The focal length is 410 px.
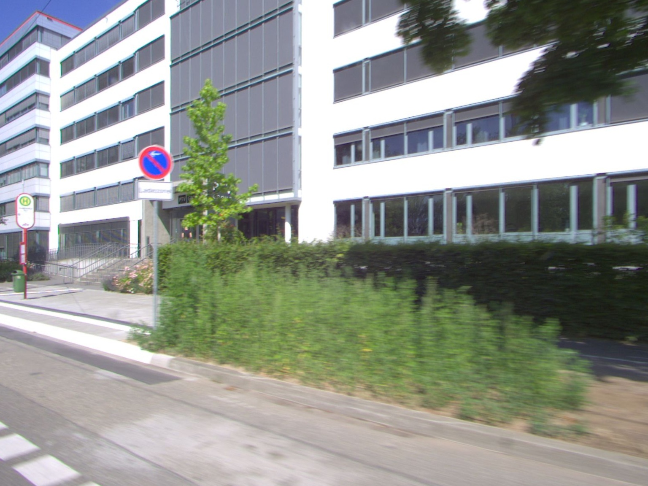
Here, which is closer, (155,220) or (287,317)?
(287,317)

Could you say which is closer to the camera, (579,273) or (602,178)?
(579,273)

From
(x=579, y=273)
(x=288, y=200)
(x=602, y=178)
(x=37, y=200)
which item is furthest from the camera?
(x=37, y=200)

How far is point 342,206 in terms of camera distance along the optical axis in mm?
20002

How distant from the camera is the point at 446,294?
872 centimetres

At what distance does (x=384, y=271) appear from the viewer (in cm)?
951

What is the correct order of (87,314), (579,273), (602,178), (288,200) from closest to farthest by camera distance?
1. (579,273)
2. (87,314)
3. (602,178)
4. (288,200)

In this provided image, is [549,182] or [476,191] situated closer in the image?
[549,182]

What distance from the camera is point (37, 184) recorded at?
38988mm

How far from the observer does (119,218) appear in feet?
106

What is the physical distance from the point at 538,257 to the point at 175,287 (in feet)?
21.4

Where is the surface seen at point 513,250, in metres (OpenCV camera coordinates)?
(3.64, 0.14, 7.98)

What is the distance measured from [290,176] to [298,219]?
7.23ft

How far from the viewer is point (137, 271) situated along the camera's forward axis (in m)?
17.1

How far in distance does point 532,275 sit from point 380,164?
1187cm

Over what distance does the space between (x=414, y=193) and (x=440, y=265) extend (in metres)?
9.48

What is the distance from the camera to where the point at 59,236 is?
39.8 meters

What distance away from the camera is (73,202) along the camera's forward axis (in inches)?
1503

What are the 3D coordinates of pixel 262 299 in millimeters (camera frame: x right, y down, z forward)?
(-971, 863, 6538)

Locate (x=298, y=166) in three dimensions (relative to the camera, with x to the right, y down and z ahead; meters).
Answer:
(-1.33, -3.84, 21.69)

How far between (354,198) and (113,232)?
898 inches

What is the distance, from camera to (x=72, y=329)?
27.5 ft

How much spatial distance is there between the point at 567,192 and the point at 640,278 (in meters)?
11.9
